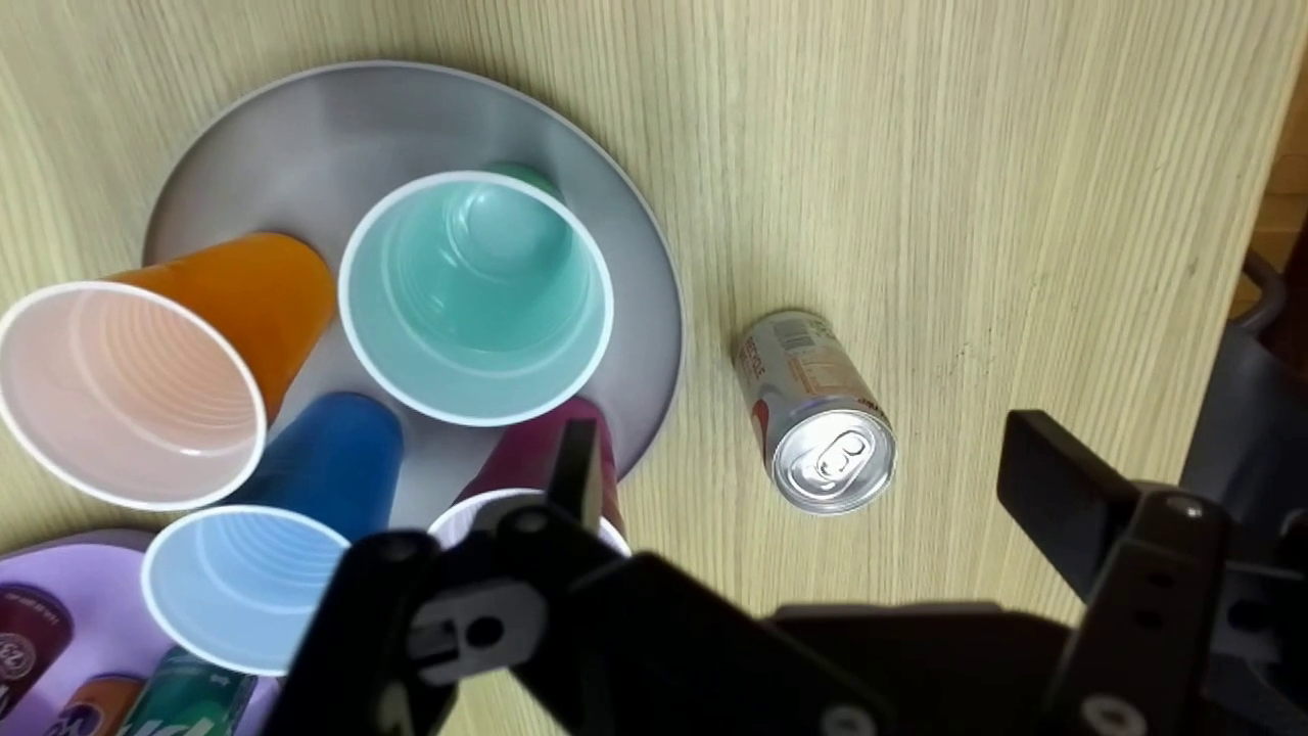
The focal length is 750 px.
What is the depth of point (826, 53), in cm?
33.9
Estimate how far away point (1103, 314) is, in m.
0.403
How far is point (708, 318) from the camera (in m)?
0.396
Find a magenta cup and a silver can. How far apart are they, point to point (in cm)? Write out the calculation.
Magenta cup: at (515, 473), depth ~ 32.6 cm
Silver can: at (814, 410), depth ~ 30.6 cm
Difference across the image ~ 12.9 cm
Depth difference = 32.6 - 30.6 = 2.0 cm
Total distance = sqrt(difference across the image**2 + depth difference**2) = sqrt(12.9**2 + 2.0**2) = 13.1 cm
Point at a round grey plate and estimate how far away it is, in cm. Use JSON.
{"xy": [347, 129], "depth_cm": 34.3}
